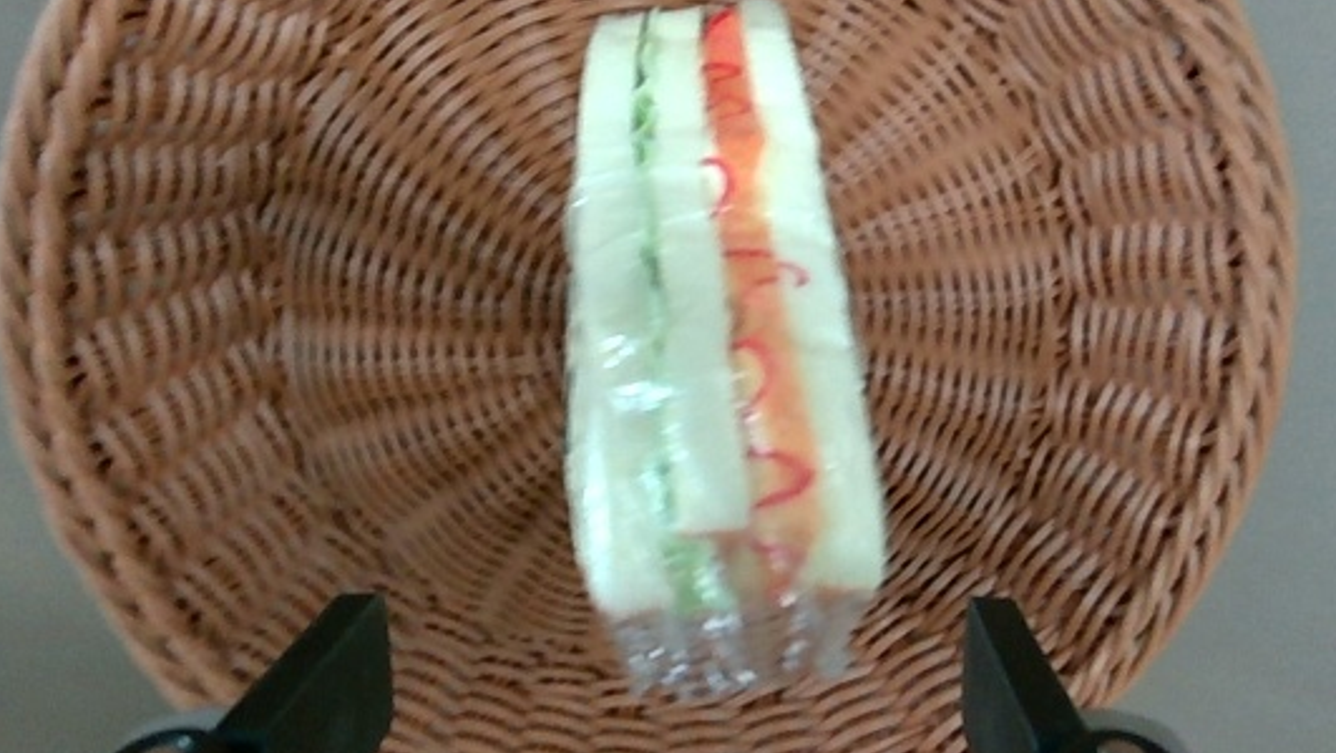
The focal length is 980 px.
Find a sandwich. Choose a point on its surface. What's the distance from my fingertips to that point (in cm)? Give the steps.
Where the fingertips would meet: pixel (684, 613), depth ≈ 16.3 cm
Sandwich: pixel (713, 341), depth ≈ 17.3 cm
Ahead = object depth - fingertip depth = 17.3 - 16.3 = 1.0 cm
Right of the fingertips ≈ 0.4 cm
Down from the fingertips ≈ -4.5 cm
Distance = √(ahead² + right² + down²) = √(1.0² + 0.4² + (-4.5)²) = 4.6 cm
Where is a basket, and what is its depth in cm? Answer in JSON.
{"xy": [250, 185], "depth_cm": 25.1}
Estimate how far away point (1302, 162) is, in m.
0.275
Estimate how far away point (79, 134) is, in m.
0.206
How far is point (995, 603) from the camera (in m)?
0.141
